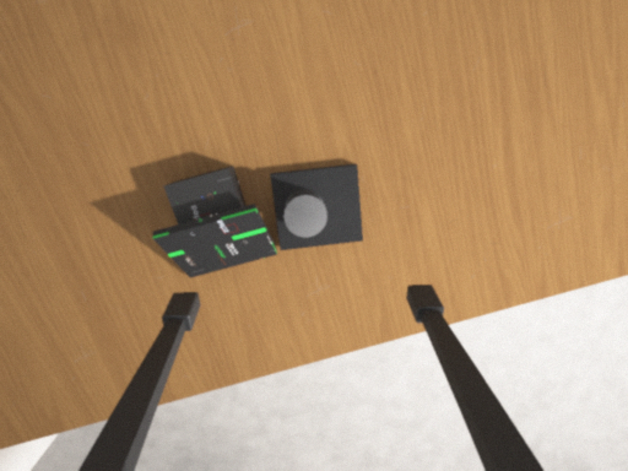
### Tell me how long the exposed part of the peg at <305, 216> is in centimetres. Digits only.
4

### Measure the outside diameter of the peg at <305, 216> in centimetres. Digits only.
4

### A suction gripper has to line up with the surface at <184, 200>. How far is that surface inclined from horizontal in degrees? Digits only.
0

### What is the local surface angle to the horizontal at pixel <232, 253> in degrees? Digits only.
40

